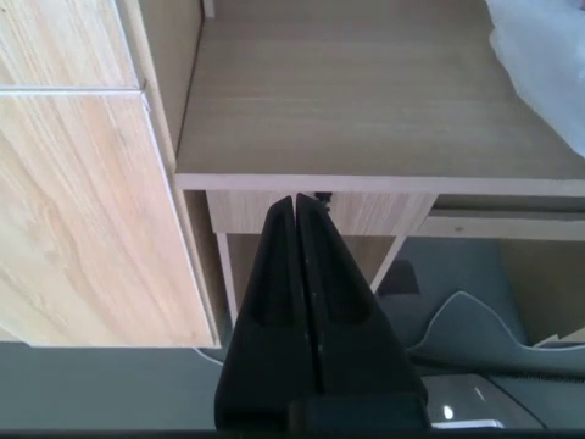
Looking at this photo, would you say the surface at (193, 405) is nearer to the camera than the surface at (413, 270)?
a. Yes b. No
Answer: a
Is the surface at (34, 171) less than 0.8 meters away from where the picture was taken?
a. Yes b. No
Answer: a
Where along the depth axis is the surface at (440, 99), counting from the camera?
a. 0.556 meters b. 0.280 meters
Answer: a
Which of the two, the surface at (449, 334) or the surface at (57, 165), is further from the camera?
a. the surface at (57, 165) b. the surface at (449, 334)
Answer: b
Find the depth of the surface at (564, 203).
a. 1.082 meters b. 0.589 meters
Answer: b
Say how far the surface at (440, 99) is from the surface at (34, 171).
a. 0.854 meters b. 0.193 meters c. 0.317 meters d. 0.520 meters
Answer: d
